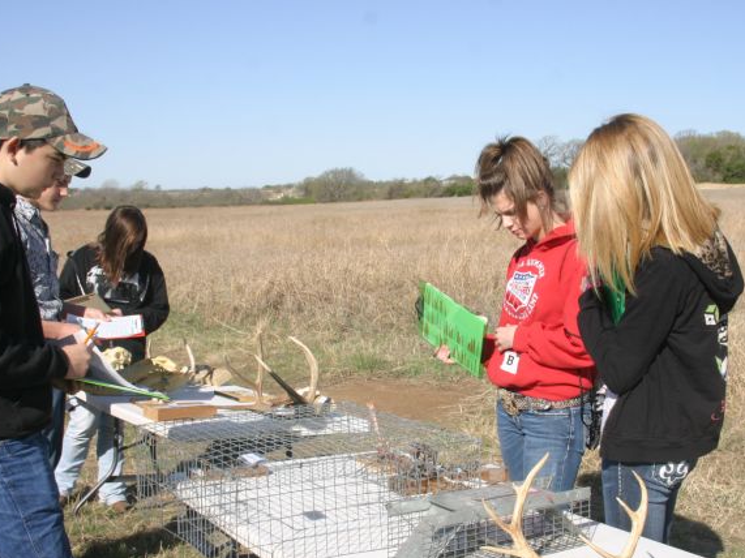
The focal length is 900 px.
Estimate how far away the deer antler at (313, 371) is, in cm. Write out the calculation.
Edge pixels: (297, 337), (309, 402)
Physical size ≈ 26.5 cm
Size in pixels = √((309 - 297)² + (402 - 337)²) = 66 px
Distance = focal length · physical size / size in pixels = 900 · 26.5 / 66 = 361.4 cm
